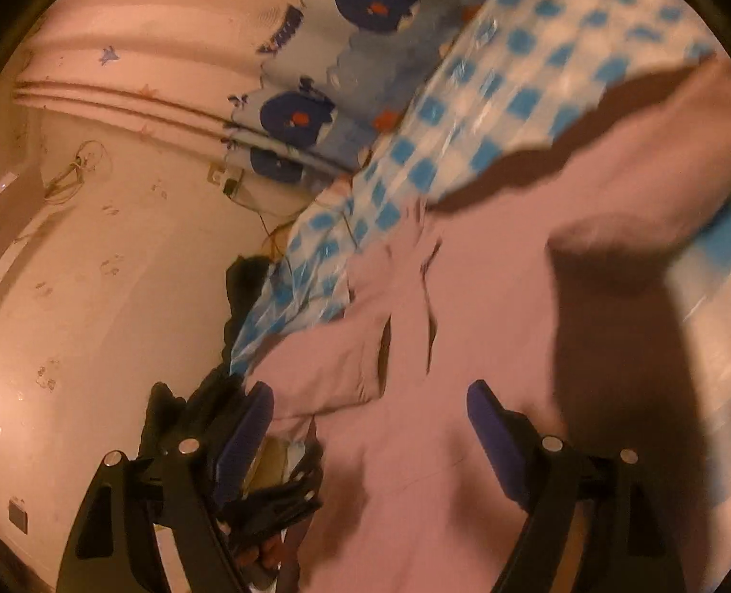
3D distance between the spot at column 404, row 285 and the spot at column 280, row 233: 29.2 in
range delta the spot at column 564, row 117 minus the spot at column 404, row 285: -7.0 in
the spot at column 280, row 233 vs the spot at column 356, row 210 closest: the spot at column 356, row 210
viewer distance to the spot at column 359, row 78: 27.2 in
